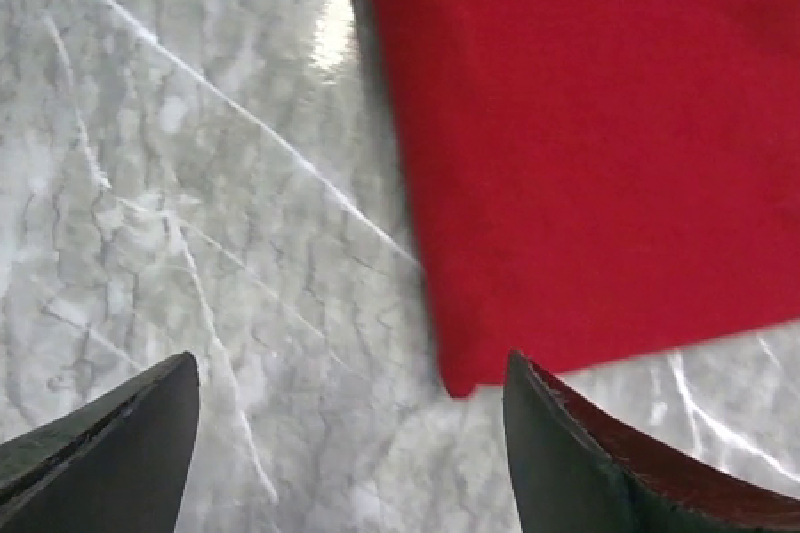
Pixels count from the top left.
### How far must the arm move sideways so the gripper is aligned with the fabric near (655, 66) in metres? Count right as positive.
0.091

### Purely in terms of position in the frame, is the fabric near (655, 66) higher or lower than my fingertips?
higher

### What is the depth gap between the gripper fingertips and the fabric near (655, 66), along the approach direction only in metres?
0.107

